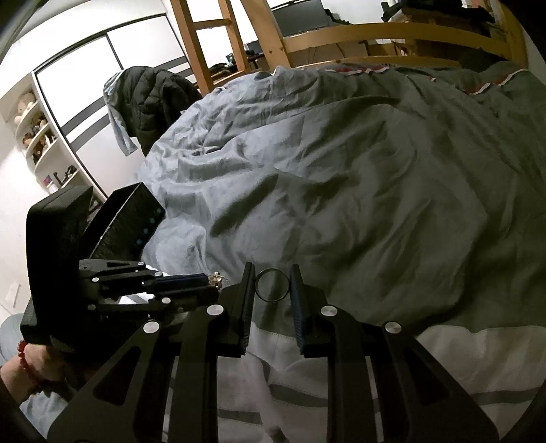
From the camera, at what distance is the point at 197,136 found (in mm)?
422

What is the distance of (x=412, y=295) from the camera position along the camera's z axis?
10.7 centimetres

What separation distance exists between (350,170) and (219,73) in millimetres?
1828

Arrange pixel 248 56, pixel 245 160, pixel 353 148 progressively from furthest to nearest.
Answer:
pixel 248 56 → pixel 245 160 → pixel 353 148

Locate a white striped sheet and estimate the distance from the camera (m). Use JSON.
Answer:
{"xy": [301, 375], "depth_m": 0.097}

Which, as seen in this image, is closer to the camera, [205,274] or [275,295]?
[275,295]

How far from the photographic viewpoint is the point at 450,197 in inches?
5.20

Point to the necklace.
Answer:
(217, 279)

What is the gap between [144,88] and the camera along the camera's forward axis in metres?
0.949

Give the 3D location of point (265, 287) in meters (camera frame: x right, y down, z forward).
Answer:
(-0.006, 0.051, 0.153)

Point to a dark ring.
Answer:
(273, 285)

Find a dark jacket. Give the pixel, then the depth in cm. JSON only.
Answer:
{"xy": [150, 98], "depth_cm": 98.8}

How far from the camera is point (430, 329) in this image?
85mm

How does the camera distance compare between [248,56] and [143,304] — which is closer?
[143,304]

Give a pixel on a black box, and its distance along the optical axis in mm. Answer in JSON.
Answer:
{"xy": [126, 221], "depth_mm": 251}

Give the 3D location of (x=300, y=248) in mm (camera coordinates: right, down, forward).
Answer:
(22, 22, 165)

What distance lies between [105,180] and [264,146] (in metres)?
1.998

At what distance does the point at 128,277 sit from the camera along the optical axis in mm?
150

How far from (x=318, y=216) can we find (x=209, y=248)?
0.108m

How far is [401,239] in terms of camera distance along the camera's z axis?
0.137 metres

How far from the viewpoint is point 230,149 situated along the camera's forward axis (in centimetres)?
28.8

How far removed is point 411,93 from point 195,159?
1.305ft
